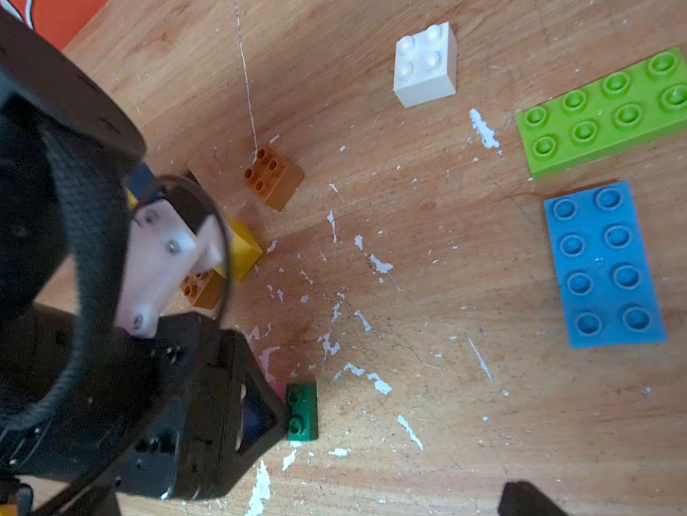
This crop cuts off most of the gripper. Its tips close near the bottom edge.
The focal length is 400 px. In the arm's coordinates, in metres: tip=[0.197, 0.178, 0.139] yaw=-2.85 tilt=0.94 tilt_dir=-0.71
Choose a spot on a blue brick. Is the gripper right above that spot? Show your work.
Blue brick: pixel (613, 313)
Where the gripper would land: (466, 453)
Gap right in the image ≈ 0.067 m
Gap up in the image ≈ 0.056 m
Image right, in the arm's axes = (cos(yaw), sin(yaw)) = (cos(-2.85), sin(-2.85)) = (-0.958, -0.287)
Image up, in the arm's axes = (-sin(yaw), cos(yaw)) = (0.287, -0.958)
Move = gap right × image right + gap up × image up = 0.067 × (-0.958, -0.287) + 0.056 × (0.287, -0.958) = (-0.048, -0.073) m
Target = tip + move = (0.197, 0.178) + (-0.048, -0.073) = (0.149, 0.105) m
Distance to move = √((-0.048)² + (-0.073)²) = 0.087 m
Lined up (within 0.02 m)? 0.087 ≥ 0.02, so no
